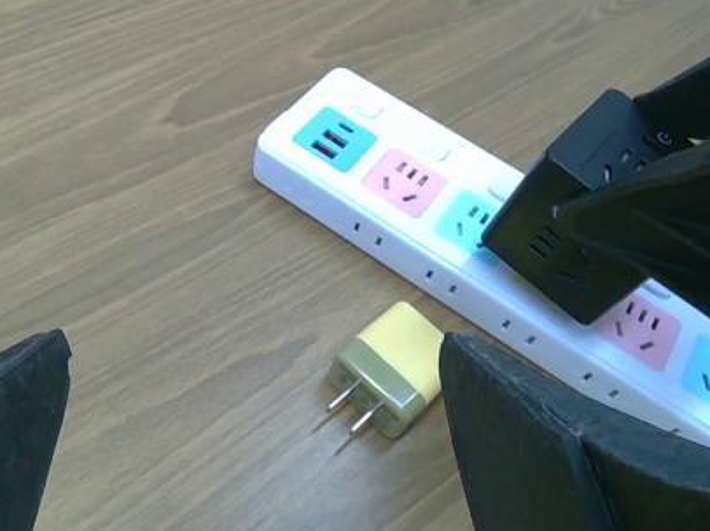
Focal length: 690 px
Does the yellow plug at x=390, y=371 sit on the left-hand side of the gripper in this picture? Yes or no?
No.

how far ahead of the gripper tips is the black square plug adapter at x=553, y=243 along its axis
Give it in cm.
Around 9.8 cm.

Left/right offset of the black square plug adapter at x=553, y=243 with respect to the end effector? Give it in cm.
11.5 cm right.

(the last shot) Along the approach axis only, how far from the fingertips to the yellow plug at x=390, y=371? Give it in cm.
Around 6.4 cm.

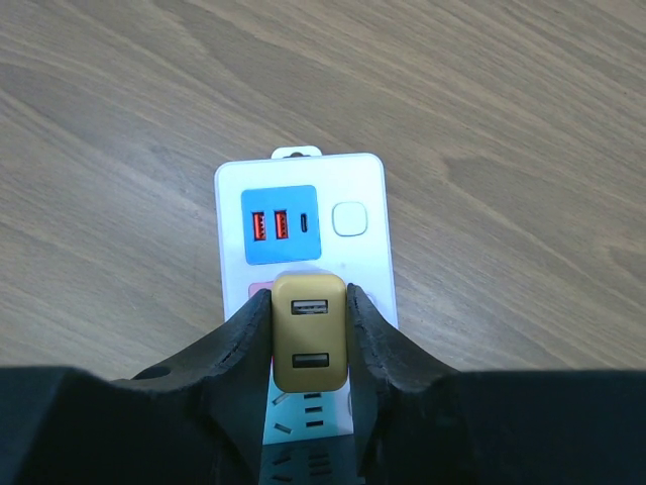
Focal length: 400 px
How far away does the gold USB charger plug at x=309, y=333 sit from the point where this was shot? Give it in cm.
Around 14.3 cm.

